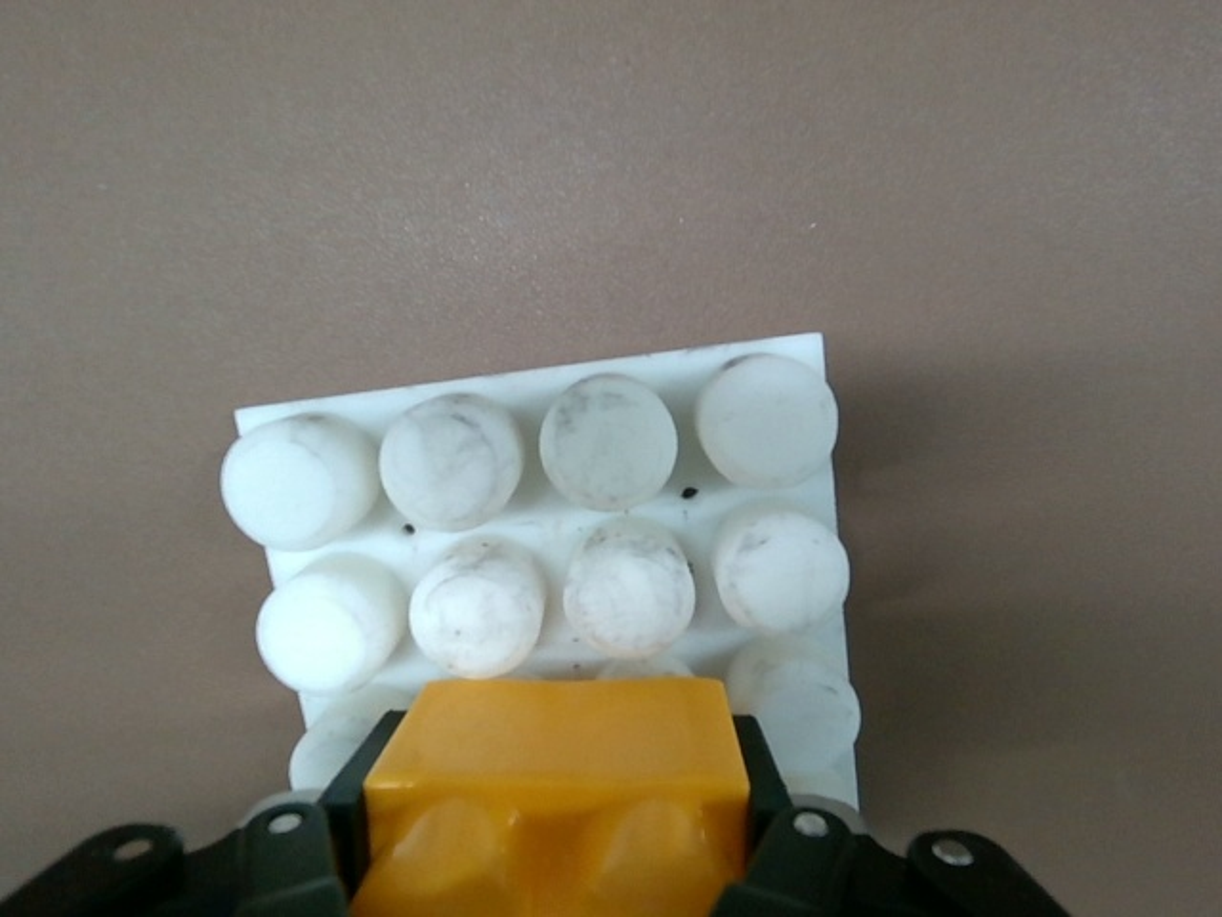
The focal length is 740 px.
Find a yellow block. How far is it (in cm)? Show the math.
Position in the image: (524, 797)
Edges: (367, 797), (747, 797)
Apparent size = 747 - 367 = 380 px
Actual size ~ 6.0 cm
Distance = focal length * actual size / apparent size = 740 * 6.0 / 380 = 11.7 cm
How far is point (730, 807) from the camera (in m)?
0.116
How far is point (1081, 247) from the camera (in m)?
0.159
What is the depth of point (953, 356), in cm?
16.3
